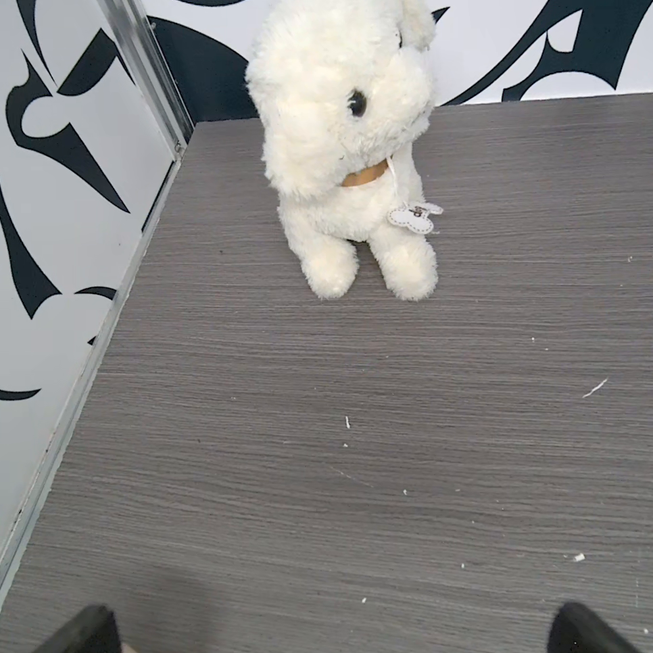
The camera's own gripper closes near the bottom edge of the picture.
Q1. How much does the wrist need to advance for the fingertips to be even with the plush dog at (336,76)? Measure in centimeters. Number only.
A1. 23.7

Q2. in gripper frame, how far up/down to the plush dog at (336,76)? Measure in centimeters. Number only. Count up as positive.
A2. 11.3

